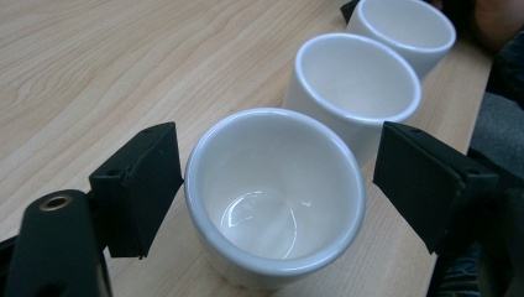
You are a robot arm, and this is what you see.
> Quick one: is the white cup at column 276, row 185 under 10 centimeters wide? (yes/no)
yes
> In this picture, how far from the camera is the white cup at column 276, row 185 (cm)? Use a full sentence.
The distance from the camera to the white cup at column 276, row 185 is 13.9 centimeters.
